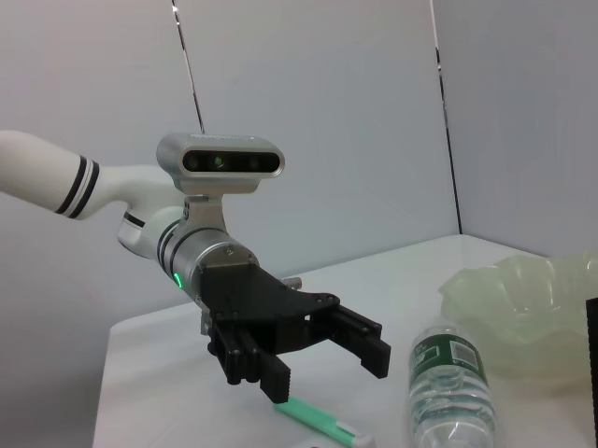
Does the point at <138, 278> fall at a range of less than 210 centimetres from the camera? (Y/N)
Y
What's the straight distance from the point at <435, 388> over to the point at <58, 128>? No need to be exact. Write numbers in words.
sixty-five centimetres
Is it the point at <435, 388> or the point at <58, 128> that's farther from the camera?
the point at <58, 128>
